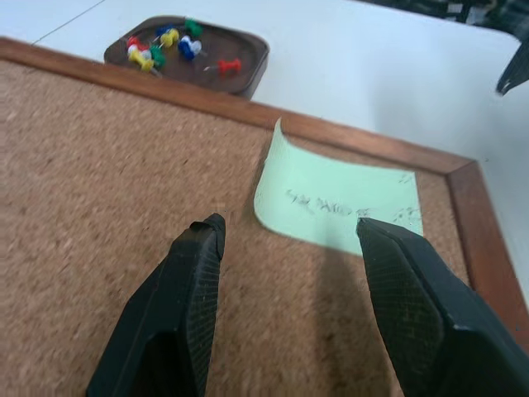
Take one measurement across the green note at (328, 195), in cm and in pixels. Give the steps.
Real size ≈ 6.9 cm
Edge pixels: (263, 170), (421, 232)
Size in the image = √((421 - 263)² + (232 - 170)²) = 170 px
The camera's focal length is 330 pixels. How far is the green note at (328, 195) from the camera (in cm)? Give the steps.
Distance from the camera = focal length · real size / size in the image = 330 · 6.9 / 170 = 13.4 cm
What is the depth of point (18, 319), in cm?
8.6
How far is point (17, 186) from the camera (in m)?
0.114
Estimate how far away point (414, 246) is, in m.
0.080
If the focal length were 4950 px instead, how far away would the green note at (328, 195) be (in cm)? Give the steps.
Distance from the camera = focal length · real size / size in the image = 4950 · 6.9 / 170 = 200.9 cm
